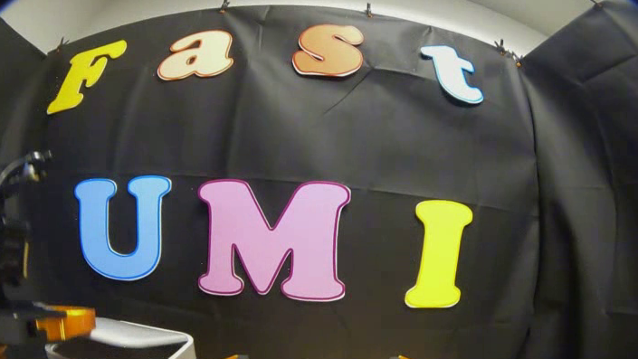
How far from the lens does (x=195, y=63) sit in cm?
77.2

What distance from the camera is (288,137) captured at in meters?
0.702

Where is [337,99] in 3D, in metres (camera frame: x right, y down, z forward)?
(0.048, -0.247, 0.755)

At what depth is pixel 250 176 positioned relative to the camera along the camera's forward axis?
665mm

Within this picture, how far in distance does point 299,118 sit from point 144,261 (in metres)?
0.565

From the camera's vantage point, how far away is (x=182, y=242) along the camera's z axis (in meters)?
0.617

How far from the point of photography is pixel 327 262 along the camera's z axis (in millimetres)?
622

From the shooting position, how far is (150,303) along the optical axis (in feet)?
1.911

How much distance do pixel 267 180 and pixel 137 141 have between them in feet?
1.313

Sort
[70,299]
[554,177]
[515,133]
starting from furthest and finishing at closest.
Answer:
[515,133], [554,177], [70,299]

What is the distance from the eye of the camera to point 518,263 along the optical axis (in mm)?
662

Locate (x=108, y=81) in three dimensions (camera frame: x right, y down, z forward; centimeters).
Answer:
(-64.7, -40.8, 68.8)

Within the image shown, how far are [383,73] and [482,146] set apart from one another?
14.72 inches

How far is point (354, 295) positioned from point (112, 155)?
30.47 inches

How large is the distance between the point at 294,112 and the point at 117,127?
515 mm

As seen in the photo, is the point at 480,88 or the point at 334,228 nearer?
the point at 334,228

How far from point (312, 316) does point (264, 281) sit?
5.91 inches

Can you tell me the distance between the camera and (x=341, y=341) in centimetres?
59.5

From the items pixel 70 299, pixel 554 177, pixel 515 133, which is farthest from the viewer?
pixel 515 133

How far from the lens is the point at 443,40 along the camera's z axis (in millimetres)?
922

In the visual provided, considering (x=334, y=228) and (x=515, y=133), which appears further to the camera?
(x=515, y=133)

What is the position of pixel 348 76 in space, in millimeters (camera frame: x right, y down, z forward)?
(85, -346, 791)

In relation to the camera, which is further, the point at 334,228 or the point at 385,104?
the point at 385,104
